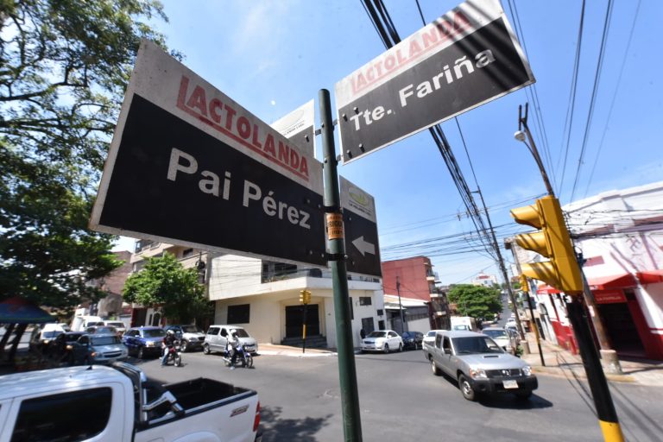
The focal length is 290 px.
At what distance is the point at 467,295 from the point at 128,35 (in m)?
54.5

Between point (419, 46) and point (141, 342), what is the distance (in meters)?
20.6

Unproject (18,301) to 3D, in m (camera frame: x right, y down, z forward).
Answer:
(-11.37, 2.93, 10.52)

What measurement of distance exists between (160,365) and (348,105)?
16.7m

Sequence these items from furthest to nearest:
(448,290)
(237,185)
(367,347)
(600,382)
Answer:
1. (448,290)
2. (367,347)
3. (600,382)
4. (237,185)

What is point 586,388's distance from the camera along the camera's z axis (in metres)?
8.73

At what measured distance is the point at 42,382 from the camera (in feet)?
9.66

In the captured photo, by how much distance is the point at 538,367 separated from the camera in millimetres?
12148

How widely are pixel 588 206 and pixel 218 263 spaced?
998 inches

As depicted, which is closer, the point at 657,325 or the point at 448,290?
the point at 657,325

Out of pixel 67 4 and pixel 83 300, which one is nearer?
pixel 67 4

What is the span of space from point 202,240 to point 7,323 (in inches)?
606

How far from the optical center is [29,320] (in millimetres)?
11055

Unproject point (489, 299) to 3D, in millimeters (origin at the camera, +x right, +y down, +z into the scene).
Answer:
(26725, 13252, 49125)

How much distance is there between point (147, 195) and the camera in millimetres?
1144

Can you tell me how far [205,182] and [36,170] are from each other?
986 centimetres

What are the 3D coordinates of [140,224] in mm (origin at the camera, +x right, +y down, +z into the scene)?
(-720, 11, 1090)

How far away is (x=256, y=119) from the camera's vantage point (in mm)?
1839

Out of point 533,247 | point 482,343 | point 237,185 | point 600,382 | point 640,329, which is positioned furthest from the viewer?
point 640,329

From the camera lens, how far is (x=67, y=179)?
8.31 m

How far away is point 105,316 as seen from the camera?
132 ft

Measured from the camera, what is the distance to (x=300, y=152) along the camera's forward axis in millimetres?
2141
